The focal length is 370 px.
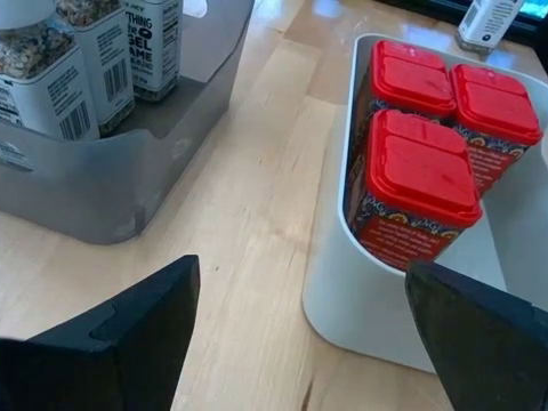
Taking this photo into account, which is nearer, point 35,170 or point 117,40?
point 35,170

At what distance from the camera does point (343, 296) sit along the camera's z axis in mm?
153

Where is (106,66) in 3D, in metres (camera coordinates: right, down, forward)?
(-0.101, -0.083, 0.218)

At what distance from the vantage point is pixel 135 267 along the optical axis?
0.638ft

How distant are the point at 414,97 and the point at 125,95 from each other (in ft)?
0.612

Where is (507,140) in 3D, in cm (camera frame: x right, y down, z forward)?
(12.5, -3.4, 20.1)

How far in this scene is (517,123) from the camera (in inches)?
7.87

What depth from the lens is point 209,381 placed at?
0.545 ft

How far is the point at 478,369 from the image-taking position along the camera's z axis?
75mm

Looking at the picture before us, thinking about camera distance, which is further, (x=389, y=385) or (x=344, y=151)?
(x=389, y=385)

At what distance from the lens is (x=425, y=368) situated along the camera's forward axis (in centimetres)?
18.0

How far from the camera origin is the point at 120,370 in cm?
5.9

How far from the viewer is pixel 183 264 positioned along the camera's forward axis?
0.096 m

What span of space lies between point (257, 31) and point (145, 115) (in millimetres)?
194

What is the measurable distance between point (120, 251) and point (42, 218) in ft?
0.140

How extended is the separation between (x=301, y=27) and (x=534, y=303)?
361mm

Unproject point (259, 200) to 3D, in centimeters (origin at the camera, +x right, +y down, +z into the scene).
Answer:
(-1.0, -0.3, 24.4)

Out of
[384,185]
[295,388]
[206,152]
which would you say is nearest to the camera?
[384,185]

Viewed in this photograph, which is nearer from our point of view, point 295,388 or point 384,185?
point 384,185

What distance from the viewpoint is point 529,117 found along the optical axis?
206 millimetres

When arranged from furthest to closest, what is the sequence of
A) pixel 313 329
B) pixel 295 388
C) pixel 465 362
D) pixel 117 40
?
pixel 117 40, pixel 313 329, pixel 295 388, pixel 465 362

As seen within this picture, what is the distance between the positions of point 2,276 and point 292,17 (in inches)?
15.99

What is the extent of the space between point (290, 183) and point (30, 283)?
0.166 m
